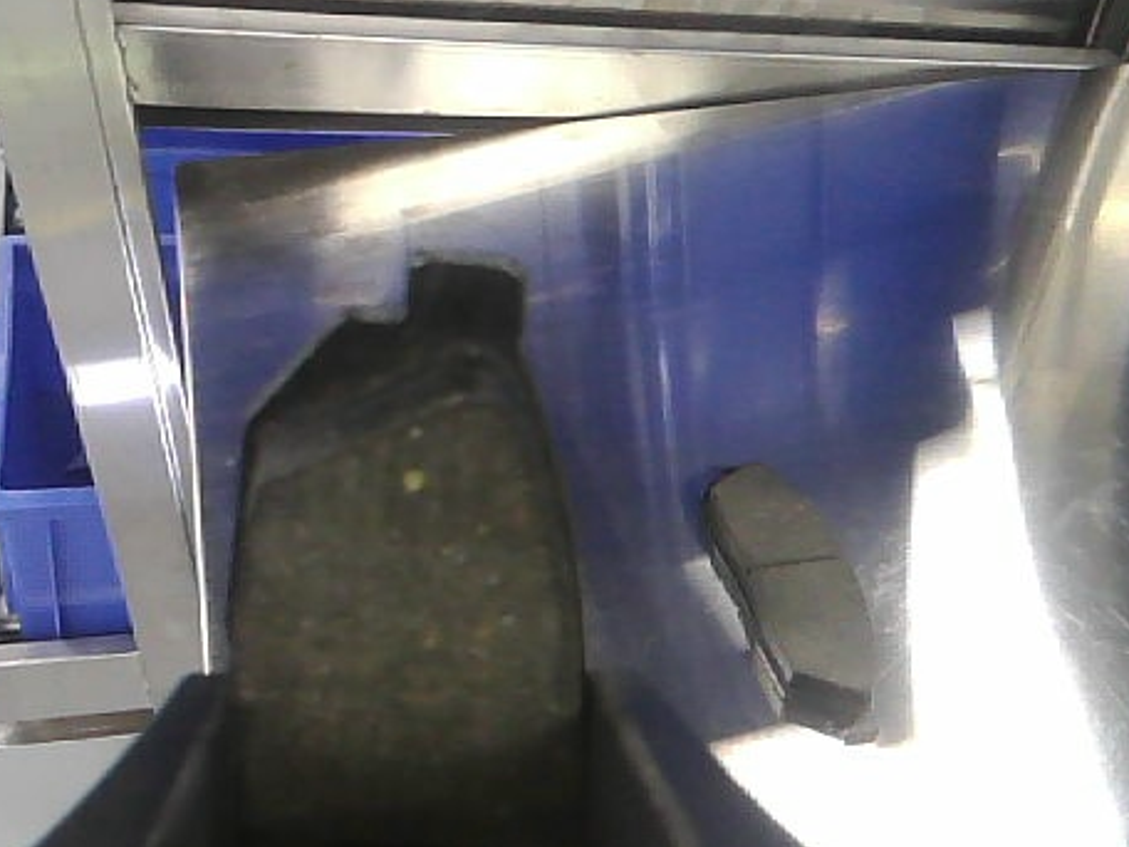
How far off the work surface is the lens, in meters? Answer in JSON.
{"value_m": 0.303}
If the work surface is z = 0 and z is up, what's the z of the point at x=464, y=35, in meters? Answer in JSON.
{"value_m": 0.044}
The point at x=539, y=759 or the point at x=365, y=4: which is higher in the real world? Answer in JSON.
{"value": "point at x=539, y=759"}
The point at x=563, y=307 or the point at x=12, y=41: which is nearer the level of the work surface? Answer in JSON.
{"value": "point at x=563, y=307"}
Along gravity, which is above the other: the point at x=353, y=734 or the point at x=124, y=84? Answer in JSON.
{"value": "point at x=353, y=734"}
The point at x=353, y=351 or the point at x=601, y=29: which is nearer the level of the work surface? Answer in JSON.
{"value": "point at x=601, y=29"}
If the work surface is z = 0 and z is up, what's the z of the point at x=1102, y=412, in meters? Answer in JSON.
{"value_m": 0.000}
